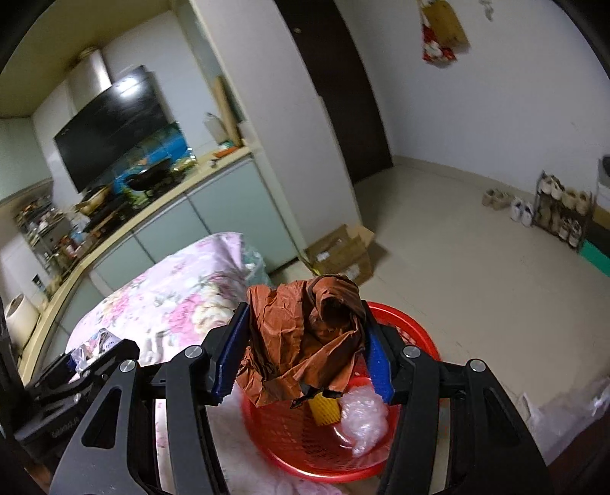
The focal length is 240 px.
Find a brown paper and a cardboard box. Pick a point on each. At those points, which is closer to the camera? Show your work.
Brown paper: pixel (305, 325), depth ≈ 9.5 cm
Cardboard box: pixel (342, 251), depth ≈ 103.0 cm
Depths: 9.5 < 103.0
Answer: brown paper
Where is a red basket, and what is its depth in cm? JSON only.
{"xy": [308, 451], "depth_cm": 20.5}
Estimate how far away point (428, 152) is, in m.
1.69
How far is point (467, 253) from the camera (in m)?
1.00
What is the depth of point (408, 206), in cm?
151.3
